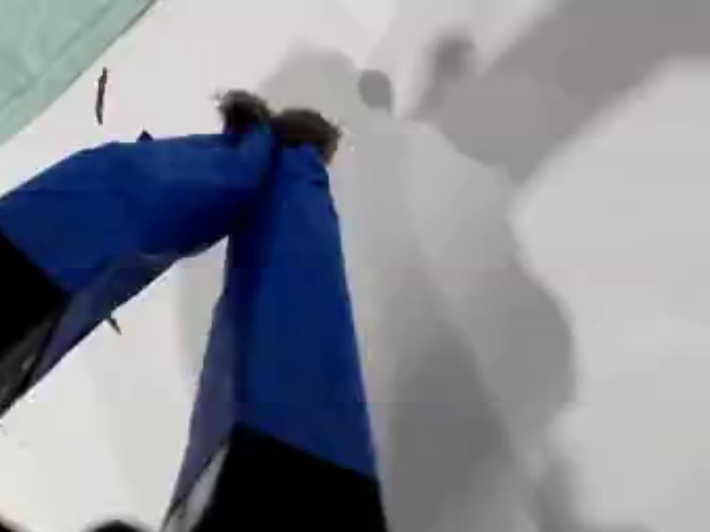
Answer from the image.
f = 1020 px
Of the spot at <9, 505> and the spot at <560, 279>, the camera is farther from the spot at <9, 505>.
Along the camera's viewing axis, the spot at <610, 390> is 7in out.
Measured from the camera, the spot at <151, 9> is 8in away.
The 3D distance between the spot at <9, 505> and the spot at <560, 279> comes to 6in.
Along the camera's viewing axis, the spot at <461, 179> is 7in out.
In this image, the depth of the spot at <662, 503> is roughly 7in.
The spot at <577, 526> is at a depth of 8in.
